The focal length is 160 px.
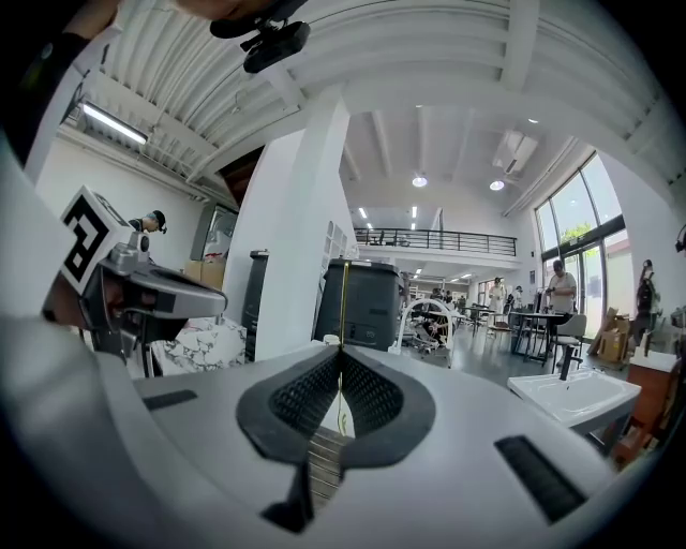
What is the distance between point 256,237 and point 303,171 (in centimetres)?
103.1

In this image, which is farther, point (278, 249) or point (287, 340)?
point (278, 249)

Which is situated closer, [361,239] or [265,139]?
[265,139]

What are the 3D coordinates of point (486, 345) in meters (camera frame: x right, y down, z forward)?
(2.878, 1.548, 2.438)

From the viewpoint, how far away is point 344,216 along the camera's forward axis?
10.628 ft

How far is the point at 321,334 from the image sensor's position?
1.092 m

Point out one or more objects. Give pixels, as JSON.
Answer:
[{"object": "spoon", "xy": [344, 291]}]

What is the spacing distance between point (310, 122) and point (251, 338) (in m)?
1.783

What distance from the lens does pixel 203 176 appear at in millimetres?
2186

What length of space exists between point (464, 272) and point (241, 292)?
6729 mm

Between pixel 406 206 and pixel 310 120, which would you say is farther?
pixel 406 206

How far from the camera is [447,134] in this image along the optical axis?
326.7cm

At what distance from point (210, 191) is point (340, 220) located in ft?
9.049

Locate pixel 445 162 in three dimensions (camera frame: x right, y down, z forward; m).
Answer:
(3.333, -3.479, 4.184)

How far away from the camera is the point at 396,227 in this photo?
245.48 inches

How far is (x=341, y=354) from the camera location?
10.1 centimetres

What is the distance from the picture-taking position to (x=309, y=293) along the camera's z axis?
88.8cm

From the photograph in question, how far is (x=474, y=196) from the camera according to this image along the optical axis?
4733 millimetres
